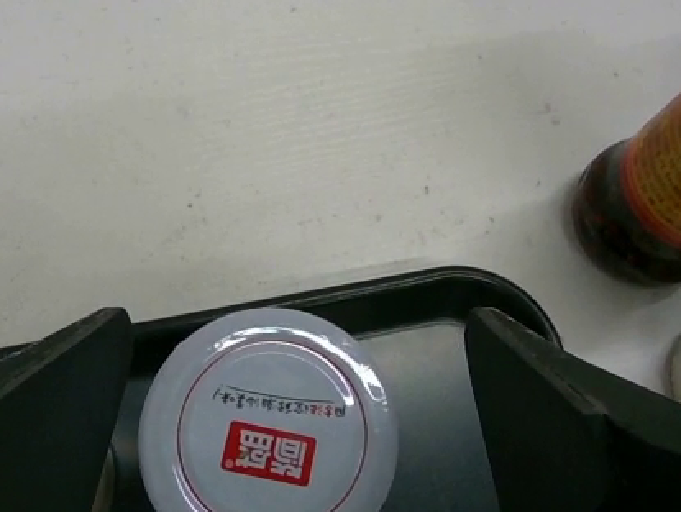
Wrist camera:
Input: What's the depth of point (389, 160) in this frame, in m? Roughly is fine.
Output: ~0.29 meters
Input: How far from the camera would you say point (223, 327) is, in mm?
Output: ~157 millimeters
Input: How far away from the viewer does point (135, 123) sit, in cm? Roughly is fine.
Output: ~28 centimeters
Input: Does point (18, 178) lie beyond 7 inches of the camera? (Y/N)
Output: Y
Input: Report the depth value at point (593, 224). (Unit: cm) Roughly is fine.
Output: ~27 centimeters
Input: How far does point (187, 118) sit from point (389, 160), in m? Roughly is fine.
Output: ~0.09 meters
